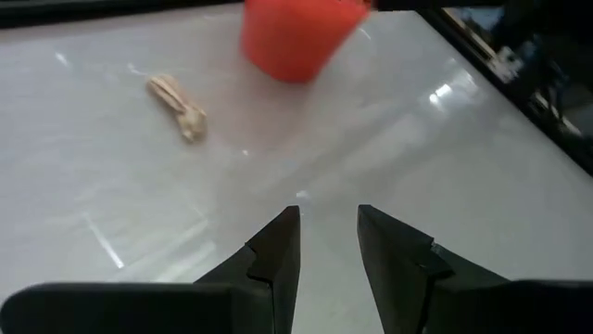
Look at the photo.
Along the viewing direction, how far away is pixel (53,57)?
Pixel (53,57) sits about 26.9 cm away.
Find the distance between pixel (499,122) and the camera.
60.5 cm from the camera.
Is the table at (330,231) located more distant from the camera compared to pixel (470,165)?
No
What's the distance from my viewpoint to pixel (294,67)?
Depth: 36.3 cm.
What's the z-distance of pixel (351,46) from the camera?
The camera is 50.5 cm from pixel (351,46).
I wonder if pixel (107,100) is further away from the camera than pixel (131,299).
Yes
